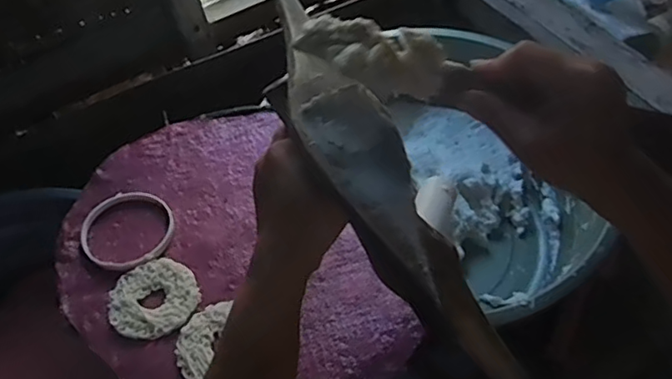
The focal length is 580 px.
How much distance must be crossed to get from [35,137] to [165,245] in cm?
43.6

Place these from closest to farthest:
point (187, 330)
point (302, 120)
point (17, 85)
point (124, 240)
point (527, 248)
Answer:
1. point (302, 120)
2. point (187, 330)
3. point (124, 240)
4. point (17, 85)
5. point (527, 248)

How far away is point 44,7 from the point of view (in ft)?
2.56

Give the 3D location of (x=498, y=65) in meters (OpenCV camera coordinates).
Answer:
(0.103, -0.078, 0.364)

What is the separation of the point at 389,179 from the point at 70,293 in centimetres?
37.0

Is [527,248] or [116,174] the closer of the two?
[116,174]

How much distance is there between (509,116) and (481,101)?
1.9 cm

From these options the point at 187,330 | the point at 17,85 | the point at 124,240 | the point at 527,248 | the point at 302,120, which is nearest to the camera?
the point at 302,120

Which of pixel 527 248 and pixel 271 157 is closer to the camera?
pixel 271 157

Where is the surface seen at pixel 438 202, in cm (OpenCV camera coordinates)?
(8.5, 1.1, 47.5)

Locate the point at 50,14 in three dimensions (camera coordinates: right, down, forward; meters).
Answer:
(-0.391, -0.239, 0.789)

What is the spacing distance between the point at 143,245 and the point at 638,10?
0.75m

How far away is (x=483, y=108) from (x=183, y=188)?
14.40 inches

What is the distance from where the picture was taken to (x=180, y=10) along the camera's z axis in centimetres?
77.0

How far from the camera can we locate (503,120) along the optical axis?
0.36 metres

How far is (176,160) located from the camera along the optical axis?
2.098 ft

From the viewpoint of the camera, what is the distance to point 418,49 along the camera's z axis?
36.1 centimetres

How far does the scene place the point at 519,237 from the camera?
766 mm

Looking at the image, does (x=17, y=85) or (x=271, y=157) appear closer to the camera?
(x=271, y=157)

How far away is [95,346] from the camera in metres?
0.51

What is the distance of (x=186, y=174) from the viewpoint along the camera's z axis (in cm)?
63.0

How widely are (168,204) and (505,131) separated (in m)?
0.38

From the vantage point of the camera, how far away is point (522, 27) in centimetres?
75.1
